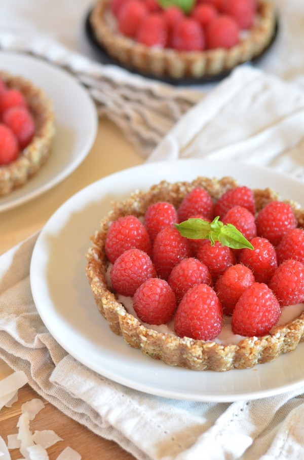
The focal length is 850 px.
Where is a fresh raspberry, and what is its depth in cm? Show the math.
Location: (199, 314)
Edge pixels: (194, 338), (204, 284)
Size in pixels = √((204 − 194)² + (338 − 284)²) = 55 px
Physical size ≈ 2.3 cm
Depth = focal length × physical size / size in pixels = 850 × 2.3 / 55 = 35.5 cm
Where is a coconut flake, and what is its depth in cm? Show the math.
Location: (46, 438)
Edge pixels: (33, 437), (63, 439)
Size in pixels = √((63 − 33)² + (439 − 437)²) = 30 px
Physical size ≈ 1.3 cm
Depth = focal length × physical size / size in pixels = 850 × 1.3 / 30 = 36.8 cm
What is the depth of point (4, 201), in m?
0.48
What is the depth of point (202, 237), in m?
0.39
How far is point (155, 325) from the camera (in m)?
0.38
